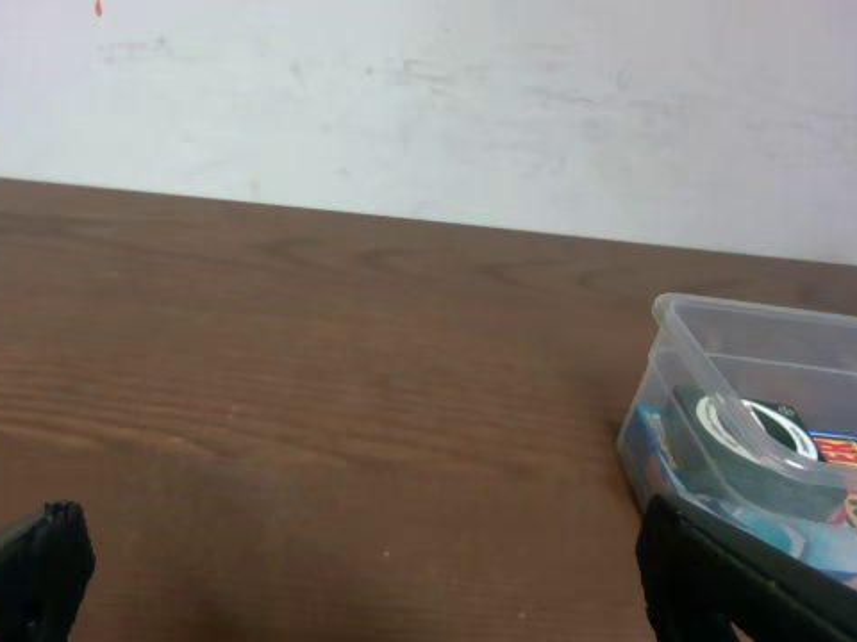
In the left-right direction, how far is the container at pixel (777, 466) from the fingers?
A: left by 16.8 centimetres B: right by 16.8 centimetres
Answer:
B
Measured only along the gripper's pointing direction, how far away from the fingertips is the container?
A: 20.8 centimetres B: 2.9 centimetres C: 10.8 centimetres D: 5.6 centimetres
Answer:
C
